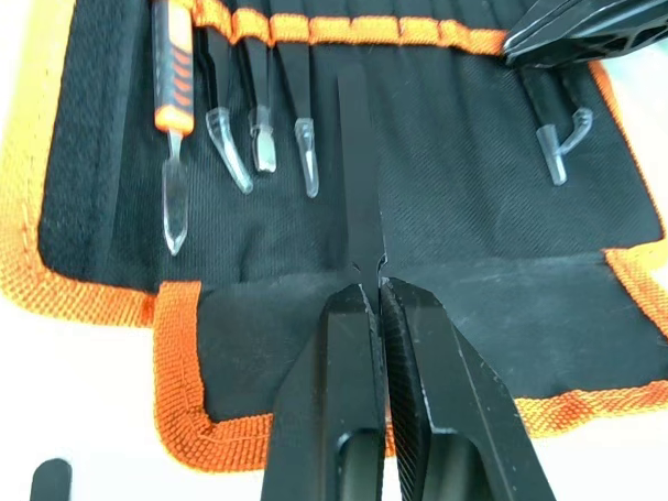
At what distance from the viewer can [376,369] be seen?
0.213 feet

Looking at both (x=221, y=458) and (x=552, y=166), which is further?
(x=552, y=166)

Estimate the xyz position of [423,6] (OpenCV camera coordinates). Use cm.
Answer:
(3.5, -9.5, 16.7)

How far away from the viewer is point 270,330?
0.11m

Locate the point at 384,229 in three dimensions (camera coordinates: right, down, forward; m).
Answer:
(0.016, -0.006, 0.134)

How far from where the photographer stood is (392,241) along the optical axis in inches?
5.24

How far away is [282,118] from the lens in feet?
0.47

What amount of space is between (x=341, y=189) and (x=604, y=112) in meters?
0.12

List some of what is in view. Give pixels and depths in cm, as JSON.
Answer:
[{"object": "long black tweezers", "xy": [359, 176], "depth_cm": 12.3}]

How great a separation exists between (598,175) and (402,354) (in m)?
0.13

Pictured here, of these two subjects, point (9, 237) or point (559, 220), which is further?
point (559, 220)

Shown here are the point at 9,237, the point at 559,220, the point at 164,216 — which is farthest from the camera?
the point at 559,220

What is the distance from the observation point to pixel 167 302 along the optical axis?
0.11 m

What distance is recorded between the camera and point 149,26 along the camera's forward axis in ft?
0.42

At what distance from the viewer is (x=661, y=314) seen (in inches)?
5.20

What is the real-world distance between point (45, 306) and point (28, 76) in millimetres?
54

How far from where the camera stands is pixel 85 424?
0.10 meters

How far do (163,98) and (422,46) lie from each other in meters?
0.10
